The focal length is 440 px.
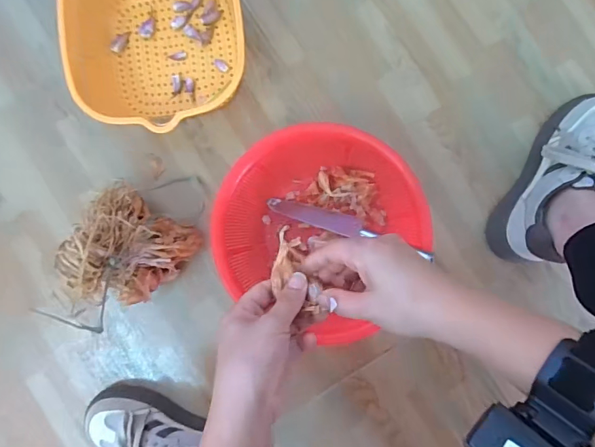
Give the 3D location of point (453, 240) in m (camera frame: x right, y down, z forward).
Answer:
(0.220, 0.023, 0.615)

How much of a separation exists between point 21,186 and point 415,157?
1.911ft

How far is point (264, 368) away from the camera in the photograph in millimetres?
297

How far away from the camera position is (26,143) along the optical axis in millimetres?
664

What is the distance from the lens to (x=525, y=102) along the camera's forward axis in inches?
23.17

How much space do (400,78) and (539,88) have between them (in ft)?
0.608

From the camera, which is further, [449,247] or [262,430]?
[449,247]

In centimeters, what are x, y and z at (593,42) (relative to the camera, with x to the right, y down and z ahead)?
(40.0, -24.4, 58.5)

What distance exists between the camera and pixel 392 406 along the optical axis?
61.5 centimetres

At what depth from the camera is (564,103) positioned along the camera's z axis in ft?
1.915

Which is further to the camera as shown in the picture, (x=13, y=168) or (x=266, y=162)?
(x=13, y=168)

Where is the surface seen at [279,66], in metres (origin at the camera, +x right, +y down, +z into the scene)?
(-0.026, -0.223, 0.629)

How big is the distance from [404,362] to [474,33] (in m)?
0.460

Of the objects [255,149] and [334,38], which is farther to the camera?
[334,38]

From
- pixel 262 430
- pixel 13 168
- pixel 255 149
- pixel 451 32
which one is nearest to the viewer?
pixel 262 430

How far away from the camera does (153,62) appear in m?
0.642

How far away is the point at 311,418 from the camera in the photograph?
0.614 meters

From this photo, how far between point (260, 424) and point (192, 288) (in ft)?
1.274

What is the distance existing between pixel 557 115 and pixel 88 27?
637 mm

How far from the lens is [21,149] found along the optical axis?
664mm

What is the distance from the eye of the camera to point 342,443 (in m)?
0.613

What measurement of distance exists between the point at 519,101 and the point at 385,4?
22.8 centimetres

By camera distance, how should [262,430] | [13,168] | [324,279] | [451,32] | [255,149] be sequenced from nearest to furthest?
[262,430] < [324,279] < [255,149] < [451,32] < [13,168]
